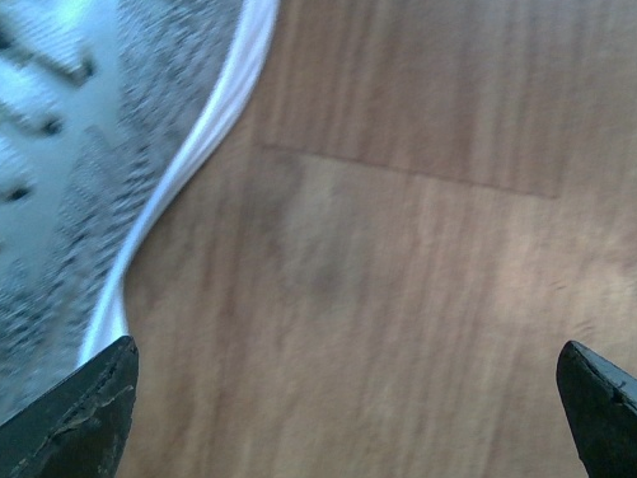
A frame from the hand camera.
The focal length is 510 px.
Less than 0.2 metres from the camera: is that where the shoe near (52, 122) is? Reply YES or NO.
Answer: YES.
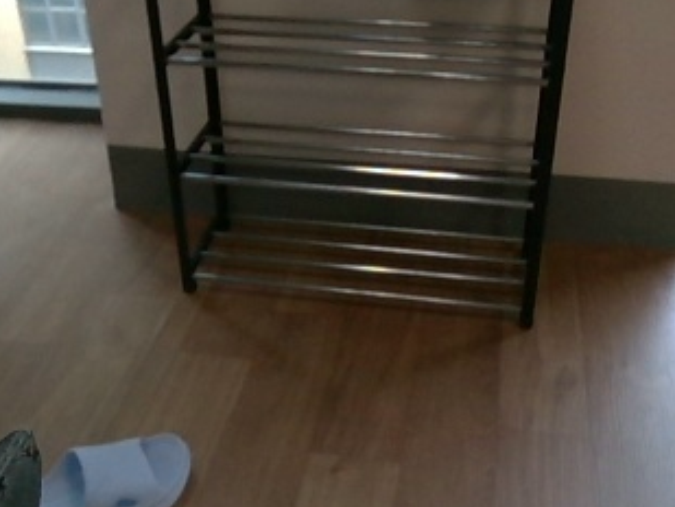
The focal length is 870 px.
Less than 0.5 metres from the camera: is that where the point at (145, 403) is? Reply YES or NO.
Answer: NO.
